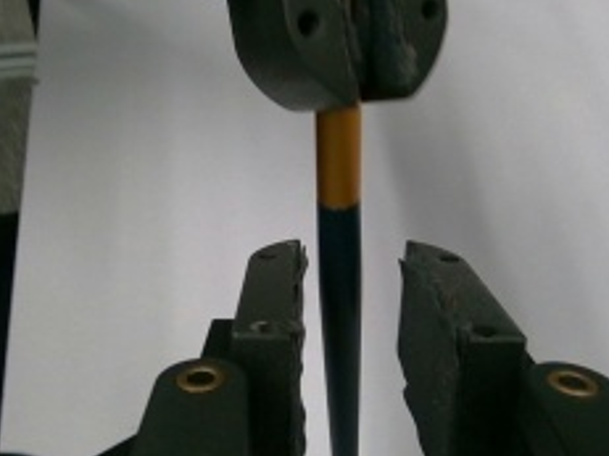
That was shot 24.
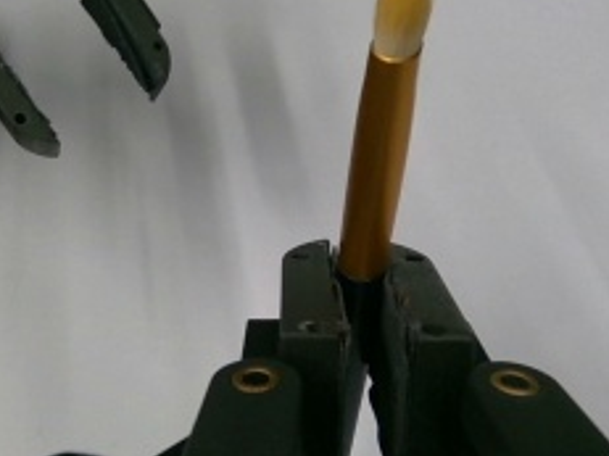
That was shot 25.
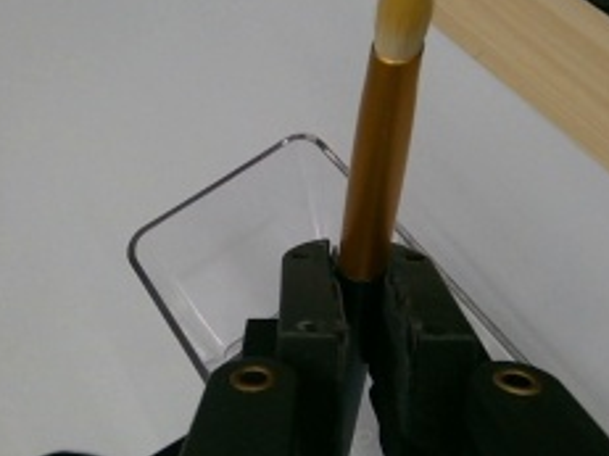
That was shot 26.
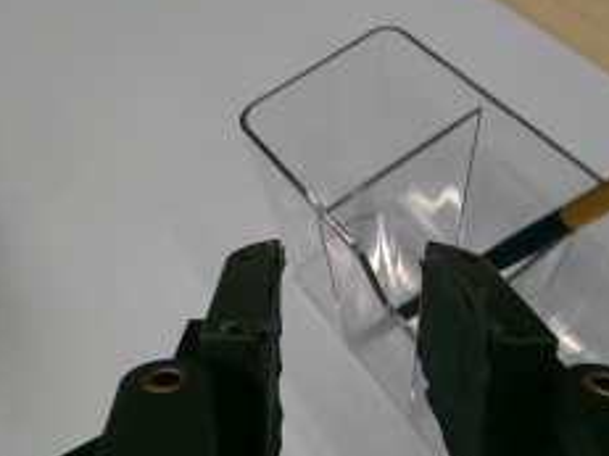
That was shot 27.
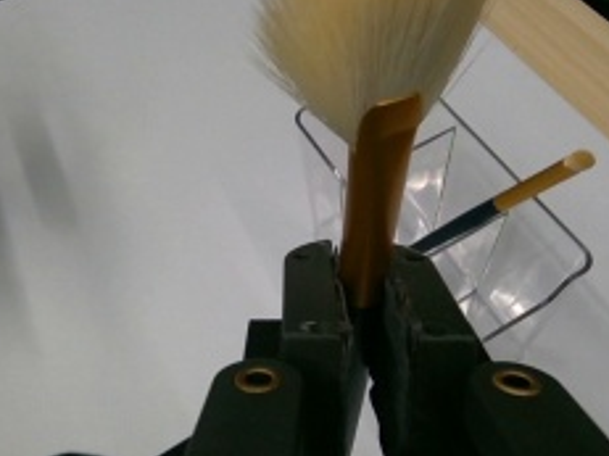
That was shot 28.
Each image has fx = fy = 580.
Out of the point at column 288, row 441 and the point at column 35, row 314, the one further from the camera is the point at column 35, row 314.
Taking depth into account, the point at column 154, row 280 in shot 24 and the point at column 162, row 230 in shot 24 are 2.2 cm apart.
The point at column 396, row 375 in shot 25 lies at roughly 7.8 cm from the camera.
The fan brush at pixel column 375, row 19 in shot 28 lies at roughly 7.4 cm from the camera.
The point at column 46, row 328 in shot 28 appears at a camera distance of 32.9 cm.
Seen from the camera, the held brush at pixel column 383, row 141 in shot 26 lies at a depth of 8.6 cm.
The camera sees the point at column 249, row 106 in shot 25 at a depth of 28.9 cm.
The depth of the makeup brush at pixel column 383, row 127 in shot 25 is 8.4 cm.
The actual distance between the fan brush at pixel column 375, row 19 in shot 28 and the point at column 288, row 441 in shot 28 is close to 5.2 cm.
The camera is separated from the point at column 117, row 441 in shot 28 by 29.0 cm.
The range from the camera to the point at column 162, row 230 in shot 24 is 22.8 cm.
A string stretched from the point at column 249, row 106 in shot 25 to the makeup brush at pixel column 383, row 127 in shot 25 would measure 21.4 cm.
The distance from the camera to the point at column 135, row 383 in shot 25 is 22.1 cm.
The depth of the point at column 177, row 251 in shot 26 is 16.2 cm.
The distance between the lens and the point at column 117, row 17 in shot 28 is 46.9 cm.
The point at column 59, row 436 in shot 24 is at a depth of 18.7 cm.
